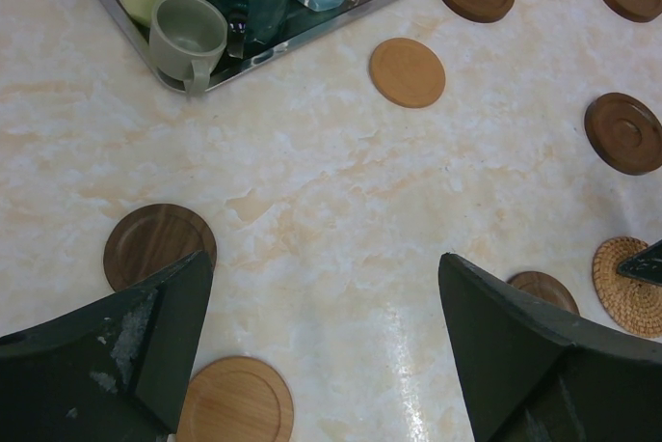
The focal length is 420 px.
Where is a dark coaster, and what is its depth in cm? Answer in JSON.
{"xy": [160, 234], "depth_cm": 35.2}
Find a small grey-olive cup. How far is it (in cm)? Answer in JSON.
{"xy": [188, 24], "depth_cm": 38.5}
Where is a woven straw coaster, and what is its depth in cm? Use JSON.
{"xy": [643, 306], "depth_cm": 43.4}
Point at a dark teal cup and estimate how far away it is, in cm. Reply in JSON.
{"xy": [251, 0], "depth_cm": 36.3}
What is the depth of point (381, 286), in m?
0.385
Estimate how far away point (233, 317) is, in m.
0.349
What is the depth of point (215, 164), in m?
0.388
